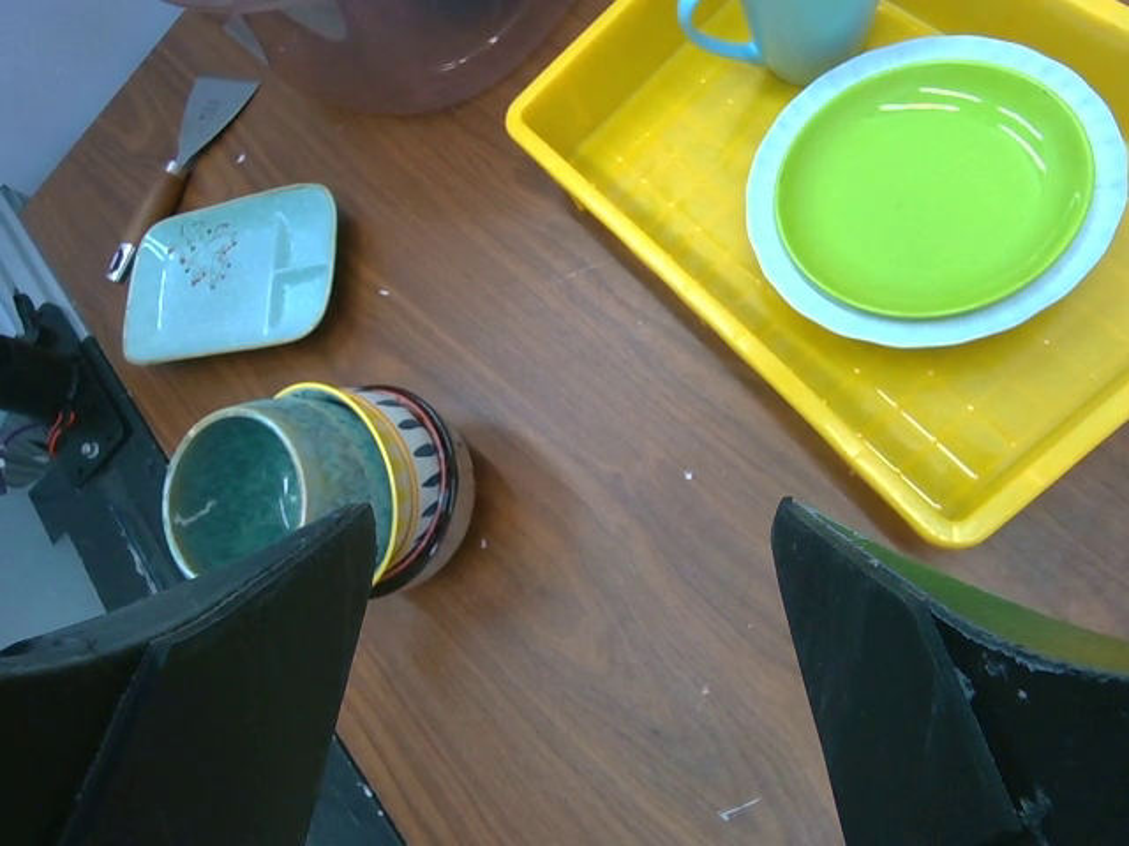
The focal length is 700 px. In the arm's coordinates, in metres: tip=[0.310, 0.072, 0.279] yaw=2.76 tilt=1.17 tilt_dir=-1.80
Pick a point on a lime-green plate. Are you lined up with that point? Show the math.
Lime-green plate: at (935, 185)
Going straight down, the gripper lands at: (738, 584)
Gap right in the picture ≈ 0.121 m
Gap up in the picture ≈ 0.205 m
Picture right, in the arm's axes = (cos(yaw), sin(yaw)) = (cos(2.76), sin(2.76)) = (-0.928, 0.372)
Picture up, in the arm's axes = (-sin(yaw), cos(yaw)) = (-0.372, -0.928)
Move = gap right × picture right + gap up × picture up = 0.121 × (-0.928, 0.372) + 0.205 × (-0.372, -0.928) = (-0.189, -0.145) m
New position = tip + move = (0.310, 0.072) + (-0.189, -0.145) = (0.121, -0.073) m
Distance to move = √((-0.189)² + (-0.145)²) = 0.238 m
Lined up (within 0.02 m)? 0.238 ≥ 0.02, so no
